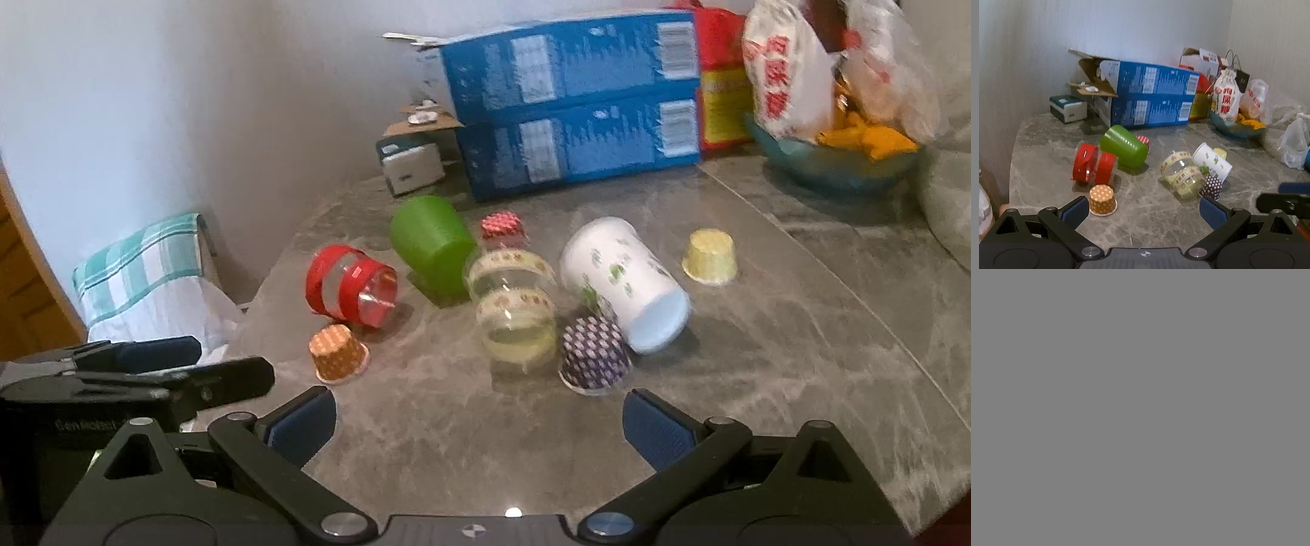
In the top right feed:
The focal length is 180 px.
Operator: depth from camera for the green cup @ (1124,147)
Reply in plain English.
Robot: About 34cm.
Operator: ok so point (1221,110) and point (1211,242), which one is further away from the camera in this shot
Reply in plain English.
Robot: That would be point (1221,110).
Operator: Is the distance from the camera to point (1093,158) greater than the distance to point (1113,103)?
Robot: No.
